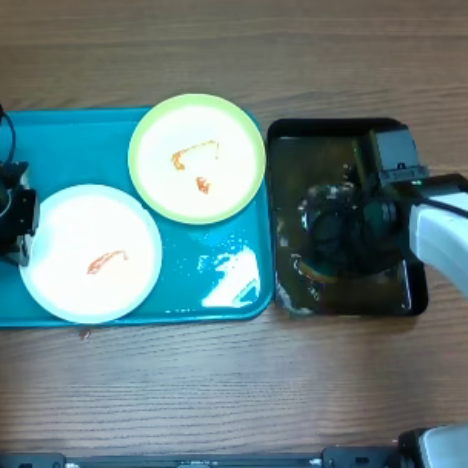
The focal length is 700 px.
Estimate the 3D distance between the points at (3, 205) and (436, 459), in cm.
50.4
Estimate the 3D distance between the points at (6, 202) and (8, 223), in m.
0.027
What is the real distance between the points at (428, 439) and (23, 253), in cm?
49.7
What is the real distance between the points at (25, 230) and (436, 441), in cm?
46.7
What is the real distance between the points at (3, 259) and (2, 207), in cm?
8.5
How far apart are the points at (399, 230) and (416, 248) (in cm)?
3.1
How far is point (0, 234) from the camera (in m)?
0.797
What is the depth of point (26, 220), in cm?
80.1
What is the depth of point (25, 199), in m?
0.824
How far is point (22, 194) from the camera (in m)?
0.830
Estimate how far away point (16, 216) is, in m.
0.810
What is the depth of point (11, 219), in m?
0.805
